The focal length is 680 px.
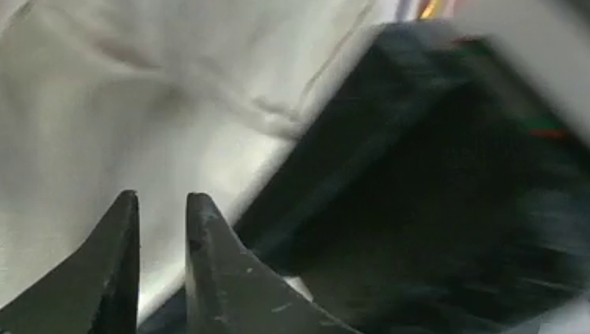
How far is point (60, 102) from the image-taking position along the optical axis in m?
0.185

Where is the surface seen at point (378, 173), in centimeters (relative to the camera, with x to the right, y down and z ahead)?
(1.9, 0.1, 17.3)

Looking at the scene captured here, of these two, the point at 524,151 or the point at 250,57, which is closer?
the point at 524,151

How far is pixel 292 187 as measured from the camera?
17.2 cm

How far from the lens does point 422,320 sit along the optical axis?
16.2cm

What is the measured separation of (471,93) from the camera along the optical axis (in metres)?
0.160

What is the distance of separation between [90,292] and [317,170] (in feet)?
0.291

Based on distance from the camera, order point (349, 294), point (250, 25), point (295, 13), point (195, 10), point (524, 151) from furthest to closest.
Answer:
point (295, 13) → point (250, 25) → point (195, 10) → point (349, 294) → point (524, 151)

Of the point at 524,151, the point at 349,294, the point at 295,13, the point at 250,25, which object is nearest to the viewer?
the point at 524,151

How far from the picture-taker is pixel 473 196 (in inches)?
6.30

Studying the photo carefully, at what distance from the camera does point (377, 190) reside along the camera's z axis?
0.572ft

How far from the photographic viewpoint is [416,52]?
160 mm

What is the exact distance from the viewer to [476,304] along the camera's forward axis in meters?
0.157

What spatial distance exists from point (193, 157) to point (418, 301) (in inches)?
4.97

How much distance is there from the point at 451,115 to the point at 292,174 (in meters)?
0.040

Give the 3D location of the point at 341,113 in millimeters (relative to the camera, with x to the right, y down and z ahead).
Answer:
(10, -13, 166)

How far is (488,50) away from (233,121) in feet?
0.436

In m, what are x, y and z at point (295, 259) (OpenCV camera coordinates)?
(-0.001, 0.025, 0.189)

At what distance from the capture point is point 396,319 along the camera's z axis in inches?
6.46

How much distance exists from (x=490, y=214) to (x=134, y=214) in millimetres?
76

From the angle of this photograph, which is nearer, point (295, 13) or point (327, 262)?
point (327, 262)

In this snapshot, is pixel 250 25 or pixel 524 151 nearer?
pixel 524 151

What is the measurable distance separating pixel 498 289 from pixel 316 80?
8.12 inches
